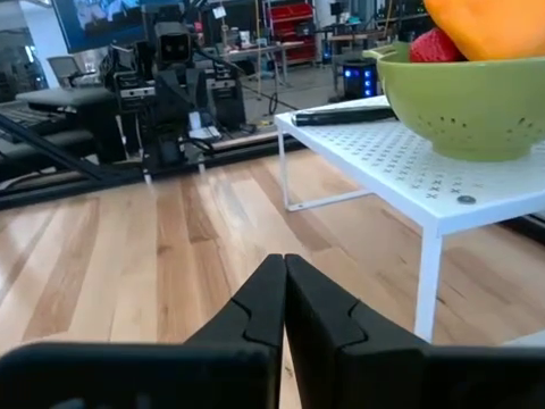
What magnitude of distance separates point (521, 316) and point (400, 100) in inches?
8.28

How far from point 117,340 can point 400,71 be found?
322 mm

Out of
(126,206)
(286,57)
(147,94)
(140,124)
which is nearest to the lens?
(147,94)

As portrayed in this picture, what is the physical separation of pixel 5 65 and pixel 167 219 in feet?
17.300

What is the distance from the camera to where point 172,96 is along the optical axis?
0.540m

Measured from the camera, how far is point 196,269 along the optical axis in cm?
42.2

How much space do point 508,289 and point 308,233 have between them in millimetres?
215

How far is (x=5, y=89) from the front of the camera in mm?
4475

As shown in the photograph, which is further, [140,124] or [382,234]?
[140,124]

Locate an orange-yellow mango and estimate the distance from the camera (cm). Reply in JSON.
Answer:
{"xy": [504, 25], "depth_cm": 20.5}

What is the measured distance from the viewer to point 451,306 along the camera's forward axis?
0.334m

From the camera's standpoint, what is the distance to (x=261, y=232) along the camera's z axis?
1.599 ft

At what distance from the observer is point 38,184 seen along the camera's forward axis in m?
0.710

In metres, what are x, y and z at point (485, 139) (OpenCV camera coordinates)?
(0.134, -0.041, 0.241)

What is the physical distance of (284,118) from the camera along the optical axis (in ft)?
1.505

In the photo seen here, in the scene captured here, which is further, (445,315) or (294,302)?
(445,315)

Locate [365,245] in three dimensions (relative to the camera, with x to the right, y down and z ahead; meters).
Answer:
(0.106, 0.048, 0.433)

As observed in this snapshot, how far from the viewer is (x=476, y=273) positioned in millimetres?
371
